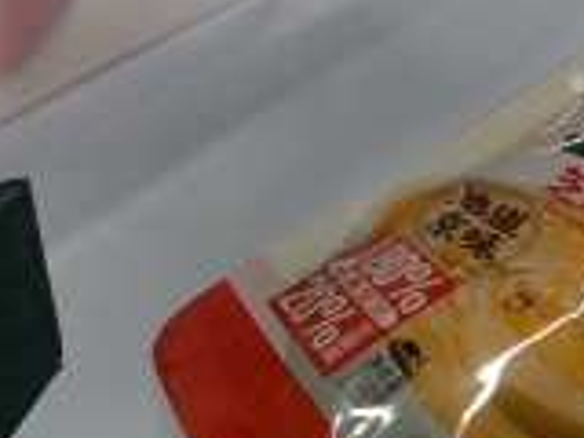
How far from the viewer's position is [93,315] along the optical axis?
6.54 inches

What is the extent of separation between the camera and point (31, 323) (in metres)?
0.080

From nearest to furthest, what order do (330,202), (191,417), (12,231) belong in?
(12,231) < (191,417) < (330,202)

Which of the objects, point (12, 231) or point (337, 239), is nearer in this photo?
point (12, 231)

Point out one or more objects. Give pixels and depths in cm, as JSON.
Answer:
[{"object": "yellow-and-red sauce pouch", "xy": [527, 341], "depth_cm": 13.4}]

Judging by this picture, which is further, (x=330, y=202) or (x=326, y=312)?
(x=330, y=202)

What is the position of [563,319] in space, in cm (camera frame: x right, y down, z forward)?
(4.8, 1.8, 13.5)

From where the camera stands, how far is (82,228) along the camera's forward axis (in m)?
0.178

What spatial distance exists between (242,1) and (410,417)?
12.8 cm

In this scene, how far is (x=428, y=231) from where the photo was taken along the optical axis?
156 mm

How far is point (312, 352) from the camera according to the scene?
0.475ft

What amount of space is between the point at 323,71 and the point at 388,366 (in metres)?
0.088

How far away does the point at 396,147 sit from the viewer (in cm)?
18.3

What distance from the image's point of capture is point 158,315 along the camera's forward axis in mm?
164

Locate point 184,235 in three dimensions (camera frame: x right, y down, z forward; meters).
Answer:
(-0.023, 0.004, 0.175)

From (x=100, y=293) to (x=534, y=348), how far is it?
3.49 inches

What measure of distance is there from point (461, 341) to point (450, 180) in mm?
42

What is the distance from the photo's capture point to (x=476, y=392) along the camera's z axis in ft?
0.430
